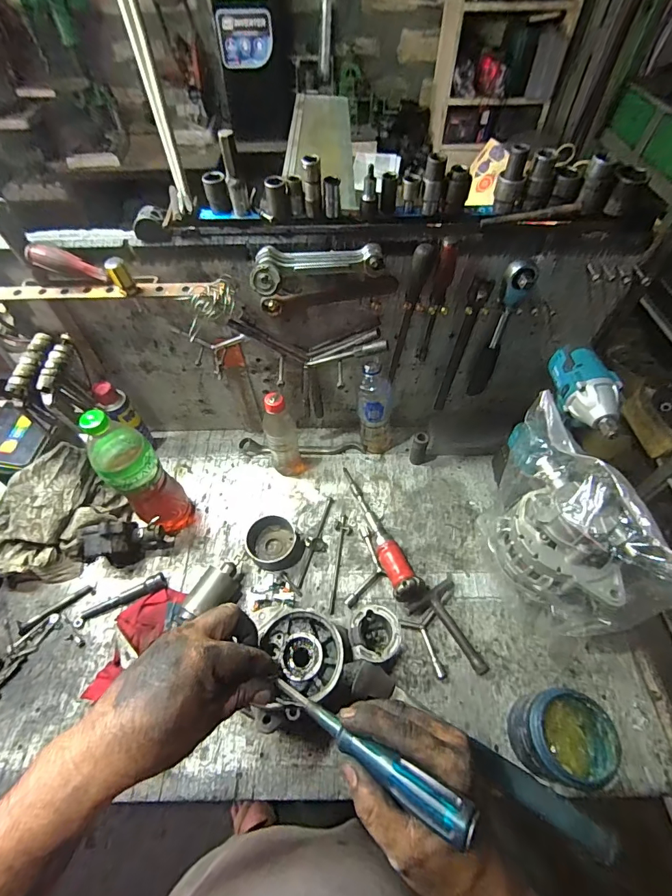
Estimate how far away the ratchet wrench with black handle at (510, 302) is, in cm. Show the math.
Edge pixels: (529, 261), (467, 395)
Actual size: about 22.9 cm
Size in the image = sqrt((529 - 467)^2 + (395 - 261)^2) = 148 px
Focal length: about 410 px
Depth = focal length * actual size / size in the image = 410 * 22.9 / 148 = 63.4 cm
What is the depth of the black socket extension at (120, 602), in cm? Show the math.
Edge pixels: (73, 624), (166, 578)
Actual size: about 16.1 cm
Size in the image = sqrt((166 - 73)^2 + (624 - 578)^2) = 104 px
Depth = focal length * actual size / size in the image = 410 * 16.1 / 104 = 63.5 cm
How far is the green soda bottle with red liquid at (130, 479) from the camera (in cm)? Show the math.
Edge pixels: (81, 415), (191, 525)
Actual size: about 23.9 cm
Size in the image = sqrt((191 - 81)^2 + (525 - 415)^2) = 156 px
Depth = focal length * actual size / size in the image = 410 * 23.9 / 156 = 62.8 cm
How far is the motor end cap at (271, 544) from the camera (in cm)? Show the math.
Edge pixels: (245, 544), (304, 544)
Actual size: about 9.7 cm
Size in the image = 304 - 245 = 59 px
Depth = focal length * actual size / size in the image = 410 * 9.7 / 59 = 67.4 cm
